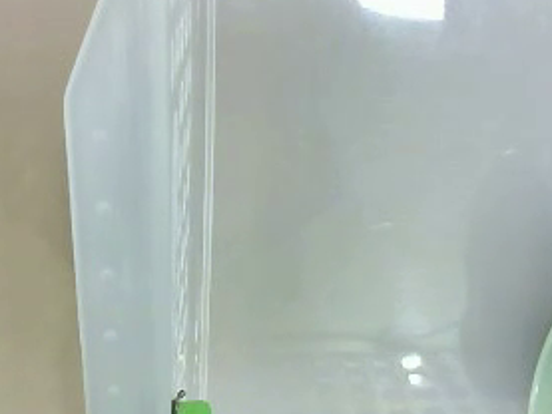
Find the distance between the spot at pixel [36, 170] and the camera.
About 192 mm from the camera.

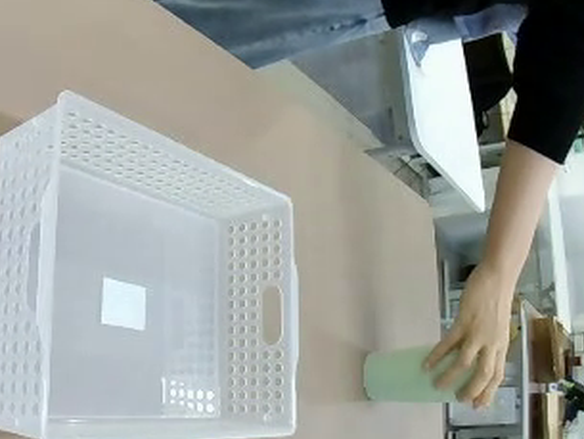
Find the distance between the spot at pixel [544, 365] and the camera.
About 2391 mm from the camera.

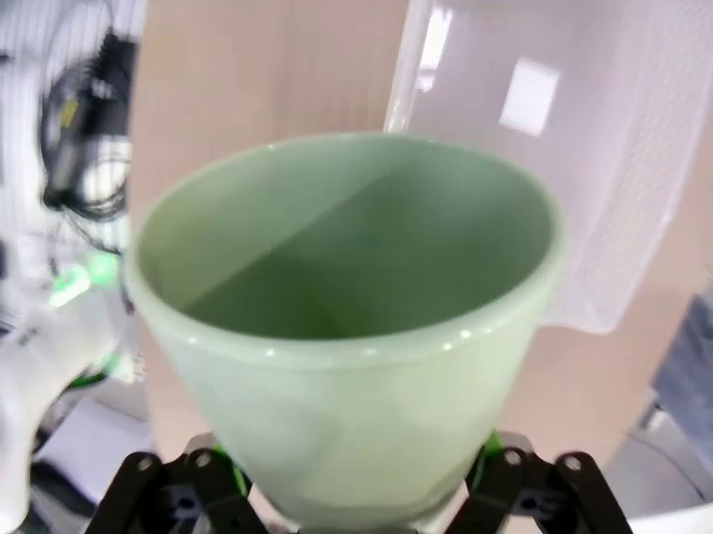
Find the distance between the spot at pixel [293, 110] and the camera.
About 299 mm from the camera.

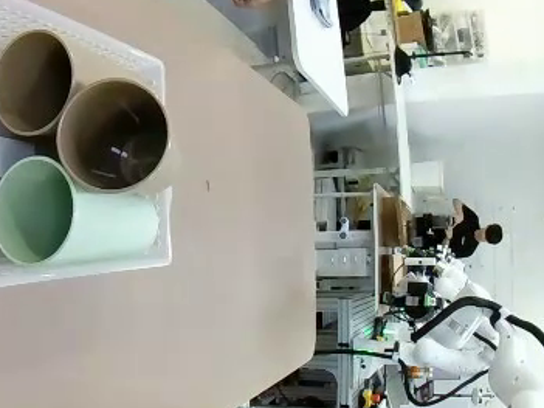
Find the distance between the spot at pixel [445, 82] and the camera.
About 4296 mm from the camera.

